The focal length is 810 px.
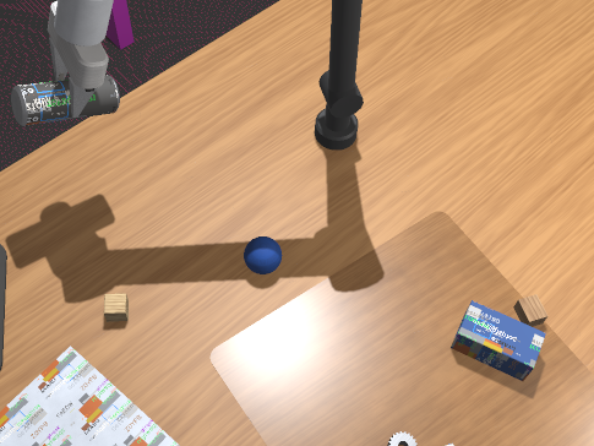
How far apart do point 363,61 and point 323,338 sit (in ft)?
1.756

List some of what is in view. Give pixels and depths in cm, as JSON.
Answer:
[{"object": "gear", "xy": [404, 441], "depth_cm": 108.2}, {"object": "ball", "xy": [262, 255], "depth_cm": 117.4}, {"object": "book", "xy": [85, 442], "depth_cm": 105.7}]

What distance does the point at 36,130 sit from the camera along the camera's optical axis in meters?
2.229

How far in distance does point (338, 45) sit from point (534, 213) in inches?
16.73

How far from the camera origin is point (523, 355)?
111.0cm

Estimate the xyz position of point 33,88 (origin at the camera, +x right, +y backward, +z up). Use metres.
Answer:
(-0.341, -1.046, 0.174)

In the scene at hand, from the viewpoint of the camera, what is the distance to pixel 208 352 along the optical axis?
45.37 inches

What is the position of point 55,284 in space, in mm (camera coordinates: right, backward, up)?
(-355, -1196, -91)

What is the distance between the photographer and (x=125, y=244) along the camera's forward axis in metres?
1.235

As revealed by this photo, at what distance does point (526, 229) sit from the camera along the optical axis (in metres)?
1.276

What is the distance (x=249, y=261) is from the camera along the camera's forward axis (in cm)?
118.3

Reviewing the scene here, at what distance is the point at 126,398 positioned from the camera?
1.089 meters

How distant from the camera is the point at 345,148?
1.342 meters
